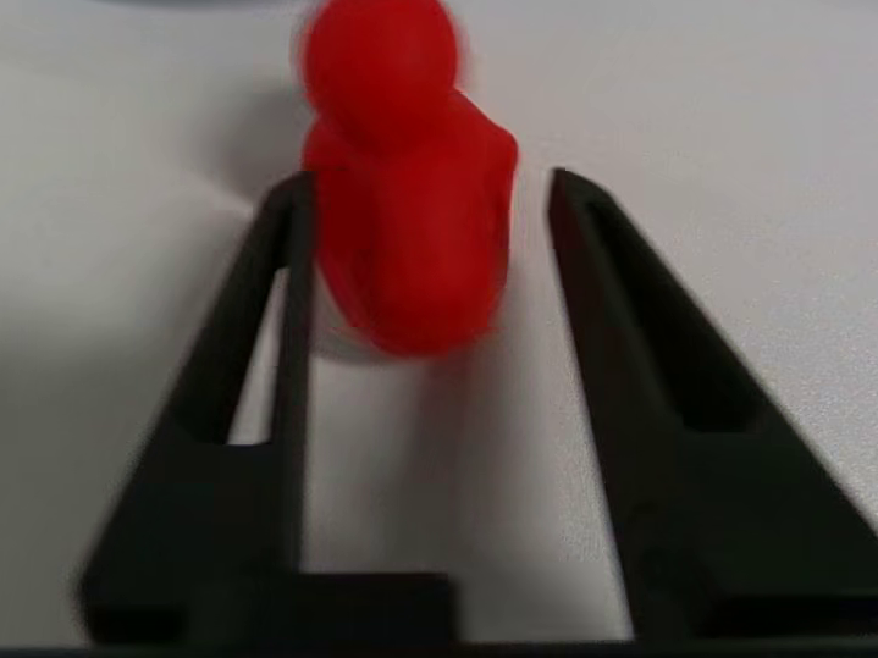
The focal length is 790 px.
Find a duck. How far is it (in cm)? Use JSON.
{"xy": [401, 183], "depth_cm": 11.0}
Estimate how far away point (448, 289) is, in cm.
10.8
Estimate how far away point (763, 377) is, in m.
0.131
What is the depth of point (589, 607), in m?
0.119
